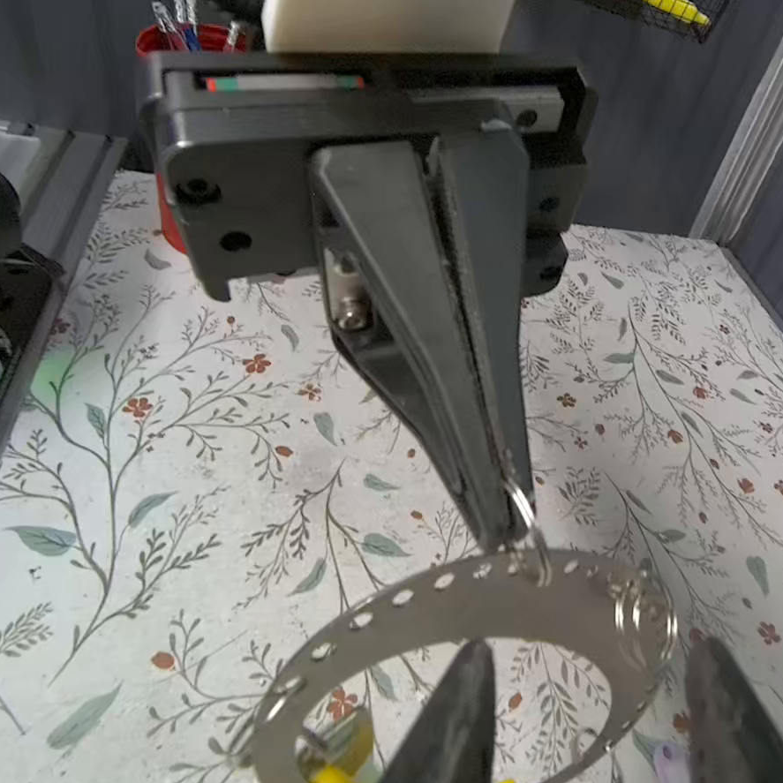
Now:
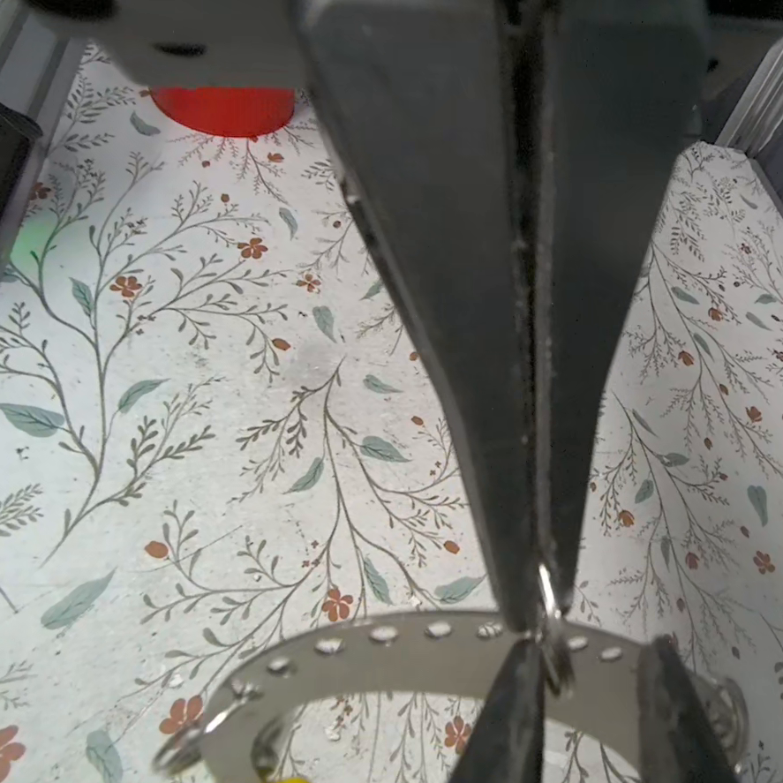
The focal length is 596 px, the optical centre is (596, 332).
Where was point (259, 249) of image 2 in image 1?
[263, 364]
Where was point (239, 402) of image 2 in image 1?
[244, 509]
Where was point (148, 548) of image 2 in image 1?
[155, 659]
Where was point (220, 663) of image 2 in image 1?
[225, 773]
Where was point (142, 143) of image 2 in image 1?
[155, 276]
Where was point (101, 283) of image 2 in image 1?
[114, 406]
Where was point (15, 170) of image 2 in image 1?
[37, 309]
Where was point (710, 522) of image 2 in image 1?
[711, 595]
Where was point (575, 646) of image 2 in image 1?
moved
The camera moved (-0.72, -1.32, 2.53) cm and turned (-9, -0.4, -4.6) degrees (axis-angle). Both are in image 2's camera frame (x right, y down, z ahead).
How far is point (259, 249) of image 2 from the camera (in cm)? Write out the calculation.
Match in image 1: (263, 364)
Lens distortion: small
Without the rotation = (263, 364) rotated by (9, 0.4, 4.6) degrees = (268, 243)
Shift in x = 268 − 259 = 9 px, too small to triangulate
Depth ≈ 43.0 cm
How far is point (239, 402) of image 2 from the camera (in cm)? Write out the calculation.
Match in image 1: (244, 509)
Lens distortion: small, but non-square pixels can throw off triangulation
Depth ≈ 35.9 cm
